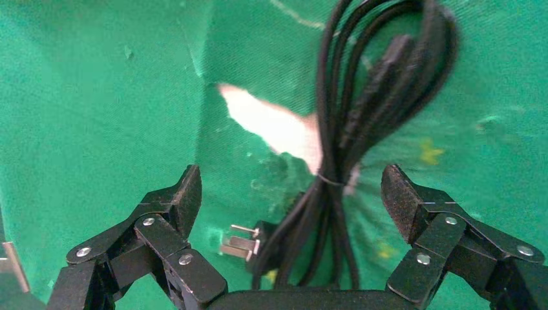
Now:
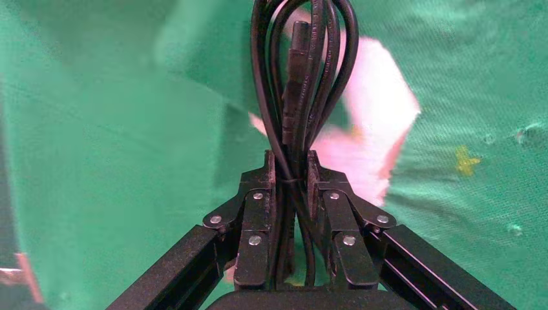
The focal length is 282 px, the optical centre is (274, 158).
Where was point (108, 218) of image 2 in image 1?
[92, 205]
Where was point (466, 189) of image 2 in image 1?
[430, 178]
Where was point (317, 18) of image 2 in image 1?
moved
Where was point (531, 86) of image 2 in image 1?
[489, 80]
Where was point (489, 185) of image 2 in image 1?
[451, 174]
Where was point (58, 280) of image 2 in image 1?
[44, 267]
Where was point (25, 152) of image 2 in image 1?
out of view
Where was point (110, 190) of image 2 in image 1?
[93, 177]
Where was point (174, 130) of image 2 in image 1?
[155, 118]
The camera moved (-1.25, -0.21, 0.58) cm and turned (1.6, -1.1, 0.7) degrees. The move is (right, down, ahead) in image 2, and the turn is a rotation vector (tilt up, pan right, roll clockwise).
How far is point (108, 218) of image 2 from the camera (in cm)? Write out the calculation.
In image 1: (92, 205)
Lens distortion: small
Corrected for the turn = (92, 205) rotated by (-1.6, 1.1, -0.7) degrees = (99, 215)
Disparity in x = 99 − 108 = -9 px, too small to triangulate
Estimated depth ≈ 28.1 cm
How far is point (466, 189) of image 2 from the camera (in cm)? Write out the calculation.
In image 1: (430, 178)
Lens distortion: small
Corrected for the turn = (430, 178) rotated by (-1.6, 1.1, -0.7) degrees = (438, 184)
Disparity in x = 438 − 466 = -28 px
Pixels from centre = 438 − 274 = 164 px
Depth = (focal length × move right − pixels from centre × move ahead) ÷ disparity = (282 × (-1.25) − 164 × 0.58) ÷ (-28) = (-352.5 − 95.12) ÷ (-28) = -447.62 ÷ (-28) = 16.0 cm
